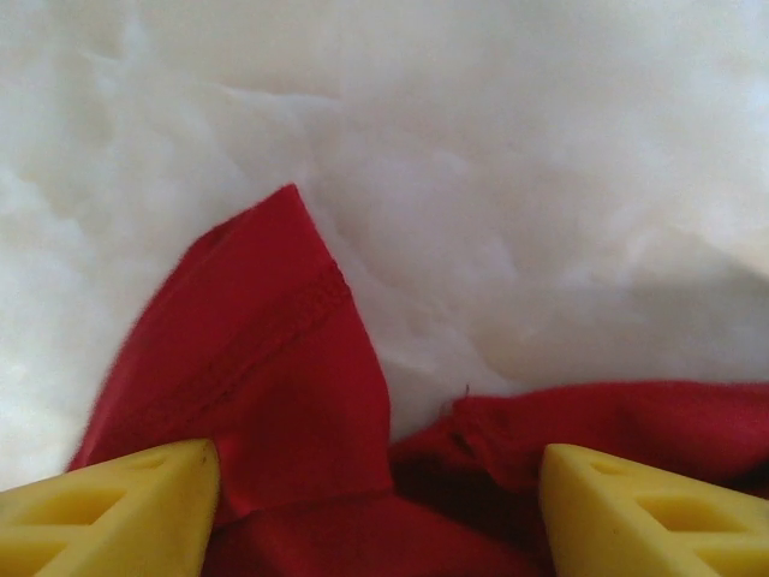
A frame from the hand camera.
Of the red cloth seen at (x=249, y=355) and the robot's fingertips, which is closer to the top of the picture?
The red cloth seen at (x=249, y=355).
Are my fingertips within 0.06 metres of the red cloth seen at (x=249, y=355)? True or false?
True.
